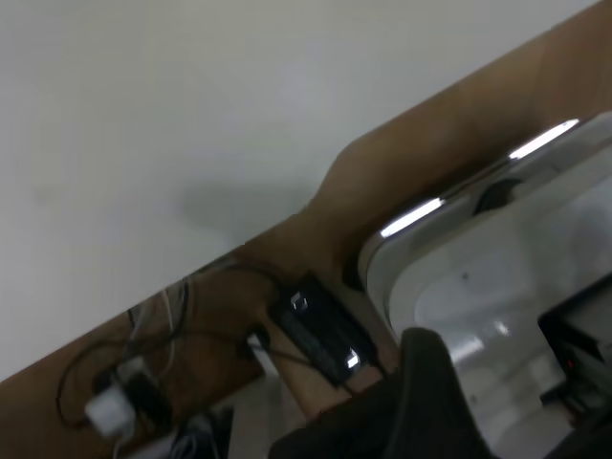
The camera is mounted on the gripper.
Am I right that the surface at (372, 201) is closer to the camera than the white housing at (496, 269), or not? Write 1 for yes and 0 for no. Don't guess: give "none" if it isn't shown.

0

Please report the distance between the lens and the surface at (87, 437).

1287 mm.

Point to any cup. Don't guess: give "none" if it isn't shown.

none

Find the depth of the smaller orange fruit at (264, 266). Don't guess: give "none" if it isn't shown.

none

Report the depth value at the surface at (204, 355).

1314 mm.

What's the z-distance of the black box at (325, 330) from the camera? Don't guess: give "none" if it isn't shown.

1331 mm.

